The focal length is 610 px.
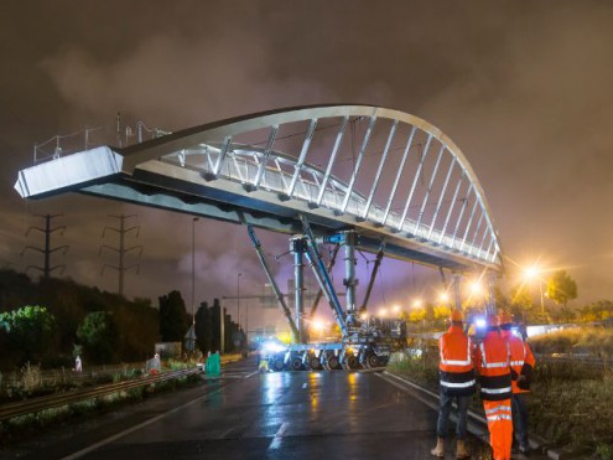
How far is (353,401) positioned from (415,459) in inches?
319

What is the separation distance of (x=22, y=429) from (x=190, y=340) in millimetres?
25062

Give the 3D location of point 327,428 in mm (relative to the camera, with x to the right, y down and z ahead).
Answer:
(389, 3654, 11175)

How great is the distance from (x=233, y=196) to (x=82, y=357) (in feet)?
82.1

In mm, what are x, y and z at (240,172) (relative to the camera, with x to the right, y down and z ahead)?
(-3760, -3261, 35033)

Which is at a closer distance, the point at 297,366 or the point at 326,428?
the point at 326,428

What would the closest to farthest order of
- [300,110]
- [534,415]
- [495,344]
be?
[495,344] < [534,415] < [300,110]

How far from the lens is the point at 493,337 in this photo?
26.6ft

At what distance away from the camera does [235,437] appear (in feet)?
34.9

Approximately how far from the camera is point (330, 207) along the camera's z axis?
137ft

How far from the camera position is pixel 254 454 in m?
8.85

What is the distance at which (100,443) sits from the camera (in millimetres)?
10598

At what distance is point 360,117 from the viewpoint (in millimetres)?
42386

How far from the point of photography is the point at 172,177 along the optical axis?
30.7 metres

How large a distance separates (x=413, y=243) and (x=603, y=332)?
71.7 feet

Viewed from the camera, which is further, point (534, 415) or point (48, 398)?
point (48, 398)

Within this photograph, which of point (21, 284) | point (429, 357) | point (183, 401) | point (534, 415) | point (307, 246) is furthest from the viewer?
point (21, 284)

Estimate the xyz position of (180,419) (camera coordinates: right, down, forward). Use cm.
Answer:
(-285, 428, 1367)

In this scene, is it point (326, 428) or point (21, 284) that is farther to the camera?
point (21, 284)

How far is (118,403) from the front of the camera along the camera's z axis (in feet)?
58.0

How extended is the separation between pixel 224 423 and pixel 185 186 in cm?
2114

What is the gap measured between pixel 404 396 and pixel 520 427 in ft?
28.2

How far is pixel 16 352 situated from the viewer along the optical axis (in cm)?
4405
